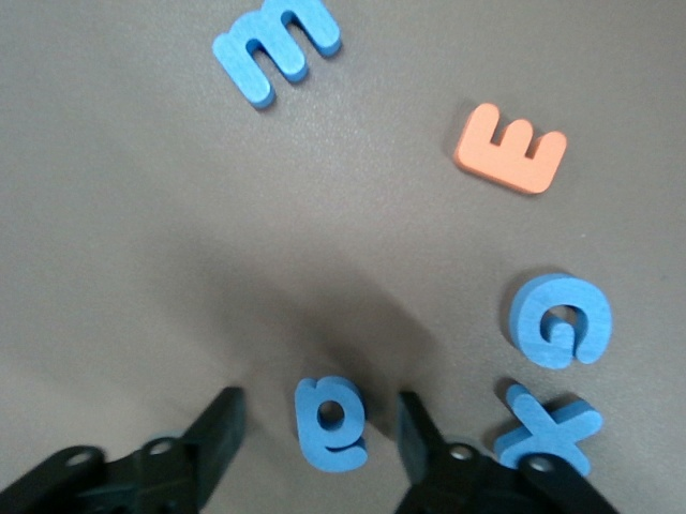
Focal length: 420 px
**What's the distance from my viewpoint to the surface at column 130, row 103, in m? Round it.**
It's 0.14 meters away.

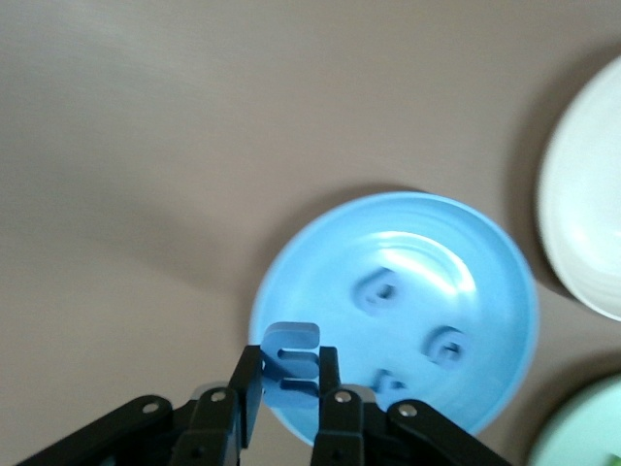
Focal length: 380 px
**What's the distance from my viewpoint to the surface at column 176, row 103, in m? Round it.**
It's 0.24 meters away.

